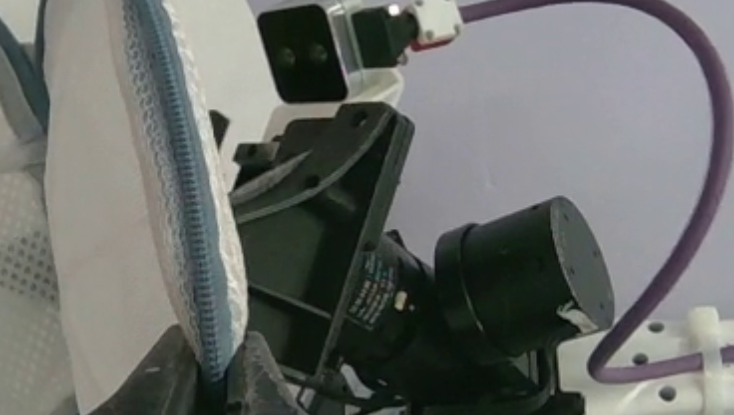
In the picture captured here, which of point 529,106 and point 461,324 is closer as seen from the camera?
point 461,324

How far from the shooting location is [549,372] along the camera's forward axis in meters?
0.40

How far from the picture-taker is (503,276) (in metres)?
0.35

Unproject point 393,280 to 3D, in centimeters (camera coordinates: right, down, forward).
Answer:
(1.0, 3.0, 35.2)

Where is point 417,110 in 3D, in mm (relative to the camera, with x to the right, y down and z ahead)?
(40, -82, 754)

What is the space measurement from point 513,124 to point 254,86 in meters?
0.23

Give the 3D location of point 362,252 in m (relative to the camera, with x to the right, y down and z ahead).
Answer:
(-0.003, 0.016, 0.300)

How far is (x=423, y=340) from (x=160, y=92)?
0.823ft

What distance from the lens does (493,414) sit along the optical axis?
39.3 centimetres

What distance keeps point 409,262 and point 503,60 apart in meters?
0.39

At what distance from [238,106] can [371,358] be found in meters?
0.31

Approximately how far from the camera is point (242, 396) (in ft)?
0.35

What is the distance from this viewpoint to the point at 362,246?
11.73 inches

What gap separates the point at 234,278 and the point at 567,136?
641 mm

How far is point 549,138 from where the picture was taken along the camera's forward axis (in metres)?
0.74

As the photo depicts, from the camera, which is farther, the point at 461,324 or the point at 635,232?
the point at 635,232

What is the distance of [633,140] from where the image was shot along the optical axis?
73.2 centimetres

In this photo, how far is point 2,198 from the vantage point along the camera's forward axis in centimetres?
25.6

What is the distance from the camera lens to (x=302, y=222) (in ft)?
0.96

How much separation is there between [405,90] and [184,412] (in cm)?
65.9
